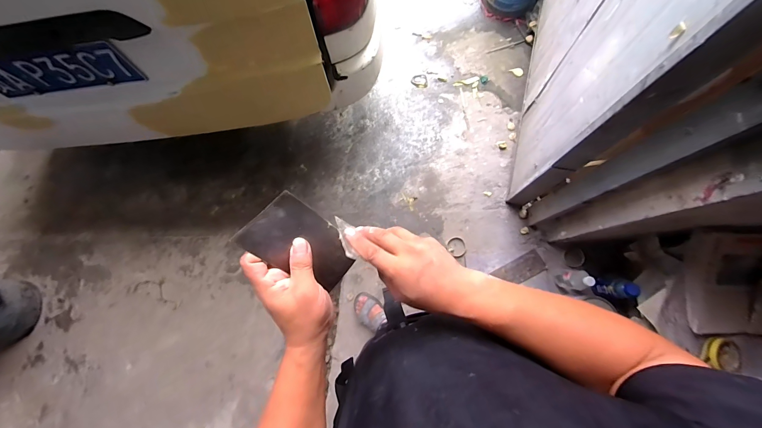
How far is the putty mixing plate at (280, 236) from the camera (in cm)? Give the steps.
Edge pixels: (257, 214), (344, 275)
True size: about 11.8 cm
Size in the image = sqrt((344 - 257)^2 + (275 - 214)^2) = 106 px
Focal length: about 320 px
Depth = focal length * true size / size in the image = 320 * 11.8 / 106 = 35.6 cm
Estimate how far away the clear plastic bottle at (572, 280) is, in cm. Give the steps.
Edge pixels: (554, 281), (596, 281)
True size: about 15.2 cm
Size in the image = 596 - 554 = 42 px
Depth = focal length * true size / size in the image = 320 * 15.2 / 42 = 115.8 cm
